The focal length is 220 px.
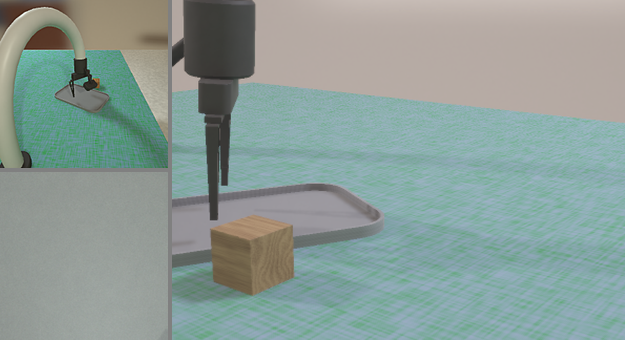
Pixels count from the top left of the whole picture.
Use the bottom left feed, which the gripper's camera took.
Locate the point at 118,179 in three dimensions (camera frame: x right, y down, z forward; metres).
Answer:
(0.014, -0.030, 0.085)

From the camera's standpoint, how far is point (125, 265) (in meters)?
0.10

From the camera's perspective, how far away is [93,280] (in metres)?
0.10

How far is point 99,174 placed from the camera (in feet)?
0.28

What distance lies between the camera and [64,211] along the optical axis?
9.1 cm

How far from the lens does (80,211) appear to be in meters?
0.09

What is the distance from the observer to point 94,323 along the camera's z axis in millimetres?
117

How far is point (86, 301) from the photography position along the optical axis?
111 millimetres

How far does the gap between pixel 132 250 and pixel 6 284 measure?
0.197ft

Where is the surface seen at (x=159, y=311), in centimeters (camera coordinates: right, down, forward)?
(3.9, 2.9, 11.3)

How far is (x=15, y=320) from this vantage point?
11.6 centimetres

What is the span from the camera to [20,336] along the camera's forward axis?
121 mm

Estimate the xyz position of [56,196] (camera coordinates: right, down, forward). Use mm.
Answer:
(-11, -24, 88)
